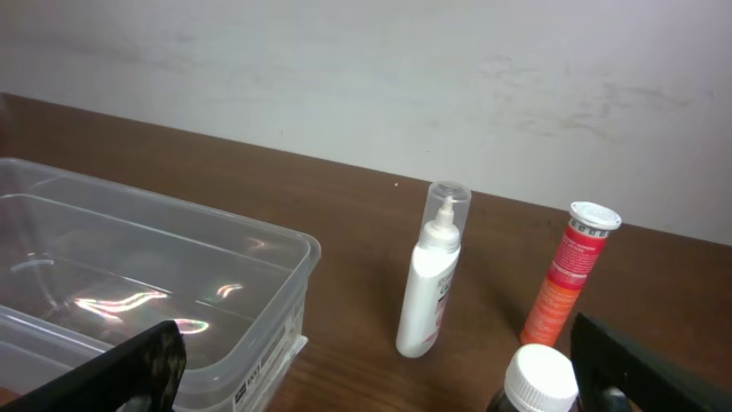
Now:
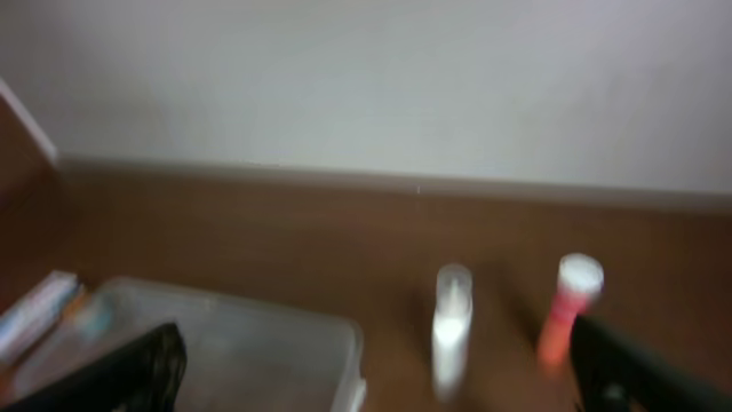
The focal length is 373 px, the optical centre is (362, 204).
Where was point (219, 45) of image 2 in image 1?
out of view
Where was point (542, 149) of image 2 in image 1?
[531, 155]
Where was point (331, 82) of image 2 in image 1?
[327, 50]
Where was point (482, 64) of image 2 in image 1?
[484, 52]
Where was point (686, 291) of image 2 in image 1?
[678, 305]
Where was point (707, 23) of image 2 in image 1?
[702, 42]
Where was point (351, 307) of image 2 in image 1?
hidden
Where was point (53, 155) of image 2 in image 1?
out of view
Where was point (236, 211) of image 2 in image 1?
[191, 169]
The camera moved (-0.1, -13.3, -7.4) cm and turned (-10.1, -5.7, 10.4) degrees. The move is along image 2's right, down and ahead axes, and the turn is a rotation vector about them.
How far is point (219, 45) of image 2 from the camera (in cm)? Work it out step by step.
Same point in image 1: out of view, so can't triangulate
Depth ≈ 62.9 cm
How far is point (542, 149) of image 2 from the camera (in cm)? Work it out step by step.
Same point in image 1: (531, 155)
Lens distortion: small
Without the rotation = (531, 155) rotated by (10.1, 5.7, -10.4) degrees = (568, 44)
Shift in y = 44 - 149 = -105 px
Pixels from centre = 44 - 204 = -160 px
Depth = (focal length × move down - pixels from centre × move ahead) / shift = (373 × (-13.3) - (-160) × (-7.4)) / (-105) = (-4960.9 - 1184) / (-105) = -6144.9 / (-105) = 58.5 cm
